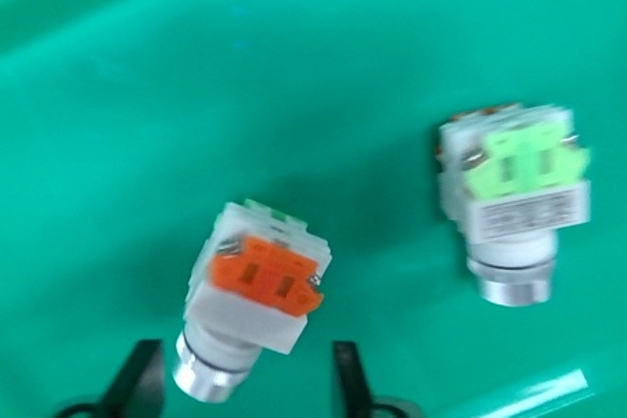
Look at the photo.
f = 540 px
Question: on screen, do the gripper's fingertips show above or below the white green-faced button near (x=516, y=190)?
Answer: below

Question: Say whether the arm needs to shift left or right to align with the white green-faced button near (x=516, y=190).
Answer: right

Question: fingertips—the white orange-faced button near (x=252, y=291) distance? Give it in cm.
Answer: about 2.7 centimeters

